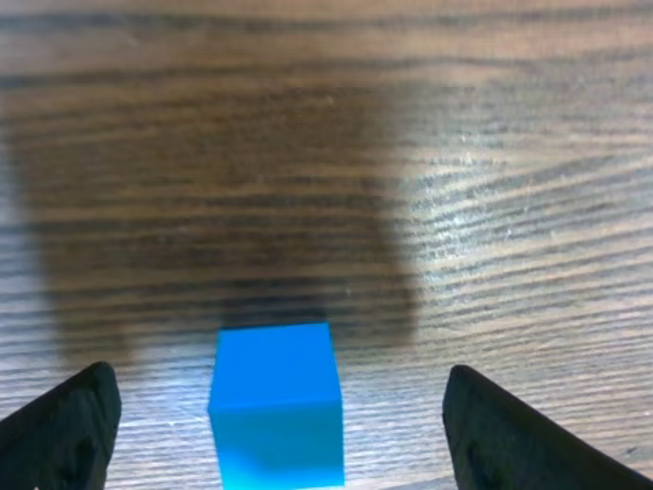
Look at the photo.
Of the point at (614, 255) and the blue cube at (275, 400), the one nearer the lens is the blue cube at (275, 400).
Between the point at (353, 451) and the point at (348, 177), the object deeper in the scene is the point at (353, 451).
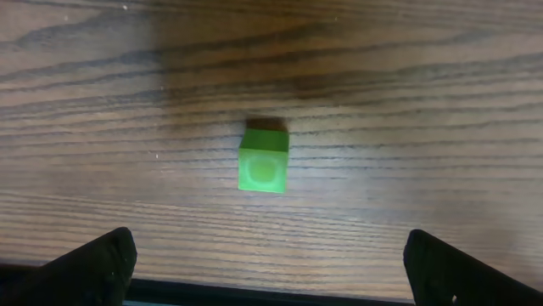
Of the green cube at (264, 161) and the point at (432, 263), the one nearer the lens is the point at (432, 263).
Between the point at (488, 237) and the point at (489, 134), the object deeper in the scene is the point at (488, 237).
